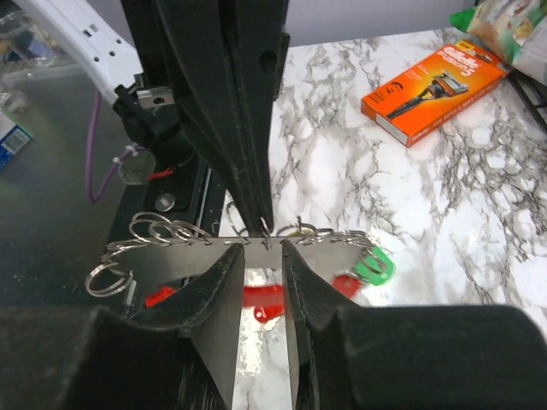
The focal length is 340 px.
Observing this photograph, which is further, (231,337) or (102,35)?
(102,35)

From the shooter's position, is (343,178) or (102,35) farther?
(343,178)

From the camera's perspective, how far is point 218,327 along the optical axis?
0.090 m

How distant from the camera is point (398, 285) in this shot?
37.1cm

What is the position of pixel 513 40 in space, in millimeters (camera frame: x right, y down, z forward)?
(320, -224, 447)

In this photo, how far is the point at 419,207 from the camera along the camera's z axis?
16.29 inches

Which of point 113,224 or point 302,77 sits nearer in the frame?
point 113,224

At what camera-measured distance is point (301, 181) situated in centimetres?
46.8

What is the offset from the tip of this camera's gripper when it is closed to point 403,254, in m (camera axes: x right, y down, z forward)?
(0.154, 0.036, 0.238)

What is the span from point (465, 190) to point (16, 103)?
0.825 meters

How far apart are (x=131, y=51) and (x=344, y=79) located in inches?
12.99

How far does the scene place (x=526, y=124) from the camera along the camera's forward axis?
17.62 inches

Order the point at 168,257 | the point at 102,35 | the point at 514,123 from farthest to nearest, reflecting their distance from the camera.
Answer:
the point at 514,123, the point at 102,35, the point at 168,257

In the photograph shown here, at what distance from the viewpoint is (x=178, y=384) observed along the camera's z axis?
0.060 meters

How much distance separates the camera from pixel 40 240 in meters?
0.495

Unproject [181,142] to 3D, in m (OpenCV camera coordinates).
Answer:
(-0.136, -0.093, 0.484)

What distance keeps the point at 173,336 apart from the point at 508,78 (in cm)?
60.4

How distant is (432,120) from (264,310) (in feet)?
1.095

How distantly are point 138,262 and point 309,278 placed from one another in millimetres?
107

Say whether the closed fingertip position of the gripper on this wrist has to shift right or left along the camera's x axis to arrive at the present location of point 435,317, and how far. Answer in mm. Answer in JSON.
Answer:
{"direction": "right", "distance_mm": 22}

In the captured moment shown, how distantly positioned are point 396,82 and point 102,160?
0.487m

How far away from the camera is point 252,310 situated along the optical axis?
38.6cm

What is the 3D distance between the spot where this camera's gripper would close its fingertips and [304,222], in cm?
28.7

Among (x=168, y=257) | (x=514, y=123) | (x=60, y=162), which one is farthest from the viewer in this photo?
(x=60, y=162)

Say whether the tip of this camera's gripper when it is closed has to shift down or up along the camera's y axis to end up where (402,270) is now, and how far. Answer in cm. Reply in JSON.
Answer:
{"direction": "down", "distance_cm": 5.2}

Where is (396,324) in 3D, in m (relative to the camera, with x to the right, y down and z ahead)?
(0.012, 0.012, 0.033)

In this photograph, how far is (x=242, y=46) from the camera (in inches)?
5.09
